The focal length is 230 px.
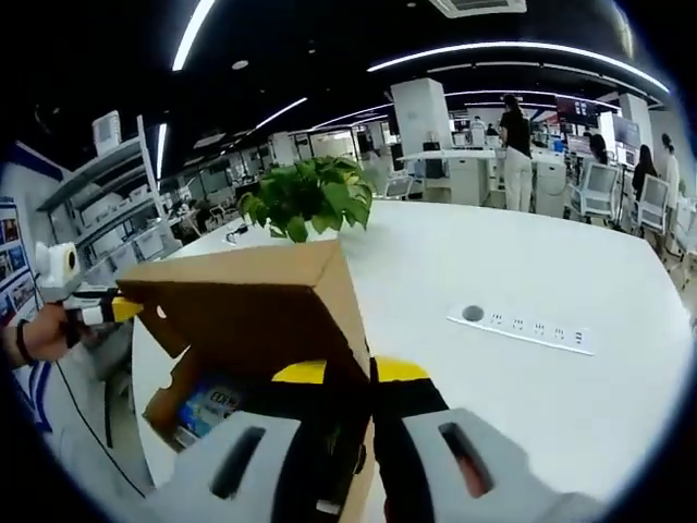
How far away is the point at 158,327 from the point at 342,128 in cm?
632.6

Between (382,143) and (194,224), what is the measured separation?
4.963 metres

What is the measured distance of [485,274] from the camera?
42.7 cm

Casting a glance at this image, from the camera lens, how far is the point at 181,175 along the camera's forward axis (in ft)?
14.537

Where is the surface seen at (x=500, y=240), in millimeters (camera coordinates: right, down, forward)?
(409, -47, 524)

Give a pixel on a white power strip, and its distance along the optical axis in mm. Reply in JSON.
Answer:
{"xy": [523, 327], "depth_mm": 282}

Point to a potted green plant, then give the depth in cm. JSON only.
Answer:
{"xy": [305, 196], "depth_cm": 51.7}

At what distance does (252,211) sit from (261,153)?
233.39 inches

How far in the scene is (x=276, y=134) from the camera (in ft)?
17.340

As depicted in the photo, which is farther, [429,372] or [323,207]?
[323,207]

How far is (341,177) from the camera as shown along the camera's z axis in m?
0.543

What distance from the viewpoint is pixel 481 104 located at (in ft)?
13.630

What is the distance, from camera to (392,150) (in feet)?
16.774

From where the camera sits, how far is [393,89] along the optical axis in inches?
166.93

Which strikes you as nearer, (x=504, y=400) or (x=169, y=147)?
(x=504, y=400)

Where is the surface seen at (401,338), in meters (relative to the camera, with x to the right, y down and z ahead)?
(0.083, 0.129, 0.343)

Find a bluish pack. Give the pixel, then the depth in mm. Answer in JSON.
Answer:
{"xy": [212, 403], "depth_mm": 231}

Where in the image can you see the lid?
(249,300)

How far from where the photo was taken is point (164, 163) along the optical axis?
4059 mm

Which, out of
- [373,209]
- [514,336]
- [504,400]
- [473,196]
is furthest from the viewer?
[473,196]

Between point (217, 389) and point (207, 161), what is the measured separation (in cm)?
629.9
